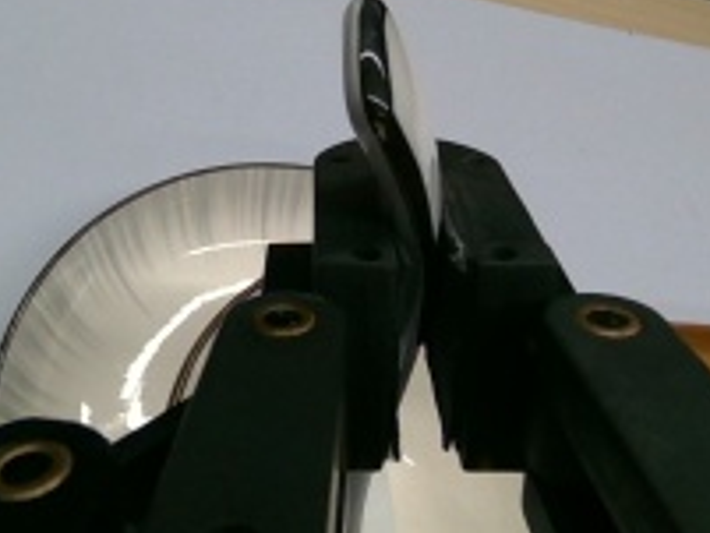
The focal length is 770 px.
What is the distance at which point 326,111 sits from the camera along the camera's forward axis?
328 millimetres

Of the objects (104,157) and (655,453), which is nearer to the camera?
(655,453)

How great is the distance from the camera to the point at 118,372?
0.744 feet

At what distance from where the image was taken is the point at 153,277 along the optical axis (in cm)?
24.2

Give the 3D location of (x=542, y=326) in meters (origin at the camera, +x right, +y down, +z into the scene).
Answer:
(0.019, 0.006, 0.078)

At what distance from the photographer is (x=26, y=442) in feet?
0.208

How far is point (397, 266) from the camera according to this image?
0.086 metres

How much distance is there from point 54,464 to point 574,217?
302 millimetres

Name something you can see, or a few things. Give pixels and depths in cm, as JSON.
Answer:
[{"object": "spoon", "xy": [390, 100], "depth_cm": 8.9}, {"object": "plate", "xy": [114, 294], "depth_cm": 23.2}]

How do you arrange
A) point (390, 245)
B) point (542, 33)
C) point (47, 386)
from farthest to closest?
point (542, 33) → point (47, 386) → point (390, 245)

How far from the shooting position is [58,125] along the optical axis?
27.6 centimetres

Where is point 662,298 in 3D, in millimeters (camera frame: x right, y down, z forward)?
(133, 13, 334)

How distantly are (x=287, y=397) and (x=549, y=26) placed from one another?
406mm

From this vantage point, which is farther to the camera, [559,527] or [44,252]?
[44,252]

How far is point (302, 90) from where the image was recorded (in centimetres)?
33.0

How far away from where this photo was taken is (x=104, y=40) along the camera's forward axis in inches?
12.08

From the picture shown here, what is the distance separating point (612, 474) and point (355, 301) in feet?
0.107

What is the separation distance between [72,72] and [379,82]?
239 mm
